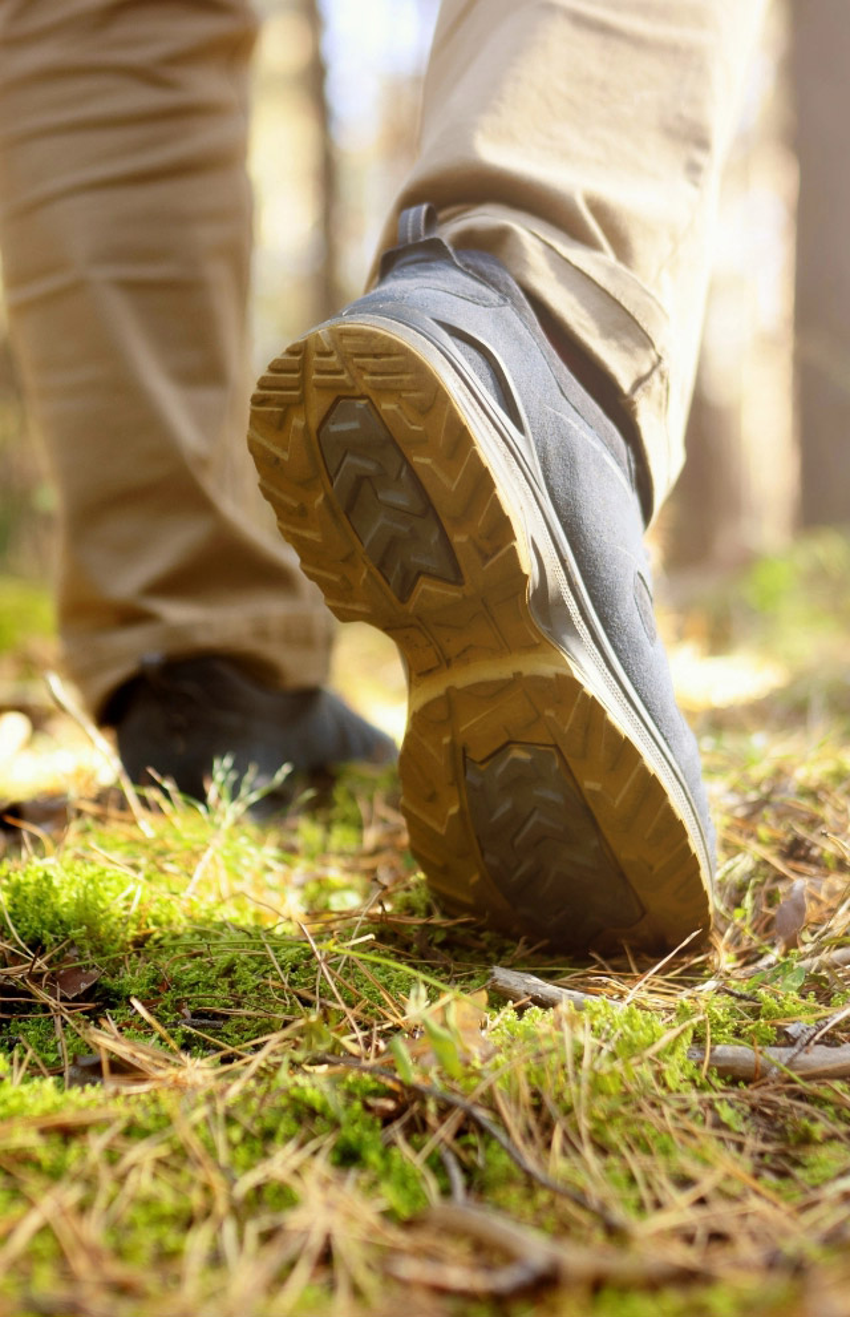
The scene depth at the black shoe at pixel x=496, y=601 is 514 millimeters.
The distance separating pixel x=511, y=592 and the twig at pixel x=481, y=1124 is roughly 189 millimeters.
Relative to the camera, pixel x=511, y=592 sits at a depth of 510 millimeters.
From the viewpoint of this photo, the twig at pixel x=481, y=1124 is 412 millimeters away.
Pixel x=49, y=1062 sits 466 millimeters from the camera.
The range from the camera to pixel x=647, y=101 is 587 millimeters.
Taking depth into account, pixel x=49, y=1062 and the black shoe at pixel x=496, y=601 are 221 millimeters apart.
The Euclidean distance from pixel x=493, y=880 to pixel x=647, y=101 measures 330 millimeters.
